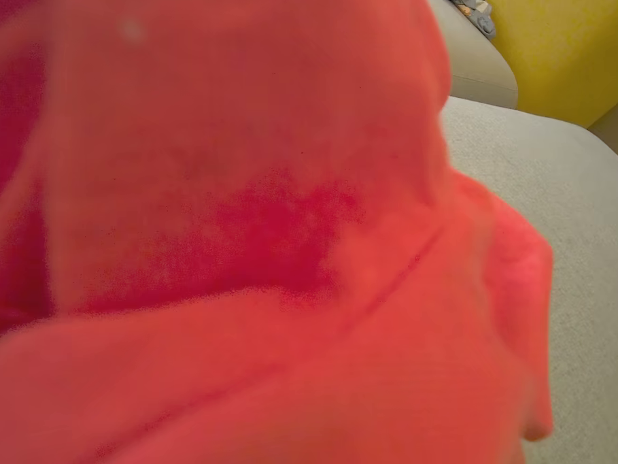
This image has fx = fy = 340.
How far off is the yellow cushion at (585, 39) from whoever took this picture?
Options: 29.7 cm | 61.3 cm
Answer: 61.3 cm
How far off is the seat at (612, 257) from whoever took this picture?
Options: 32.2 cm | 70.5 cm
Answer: 32.2 cm
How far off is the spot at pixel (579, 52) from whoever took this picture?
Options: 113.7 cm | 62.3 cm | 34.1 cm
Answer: 62.3 cm
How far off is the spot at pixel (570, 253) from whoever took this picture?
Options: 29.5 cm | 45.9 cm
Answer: 29.5 cm
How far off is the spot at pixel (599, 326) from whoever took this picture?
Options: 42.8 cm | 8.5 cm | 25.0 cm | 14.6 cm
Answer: 25.0 cm
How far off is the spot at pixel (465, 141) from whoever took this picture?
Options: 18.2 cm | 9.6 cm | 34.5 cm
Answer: 34.5 cm
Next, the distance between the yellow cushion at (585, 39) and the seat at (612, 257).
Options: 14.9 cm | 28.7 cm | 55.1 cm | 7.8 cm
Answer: 55.1 cm
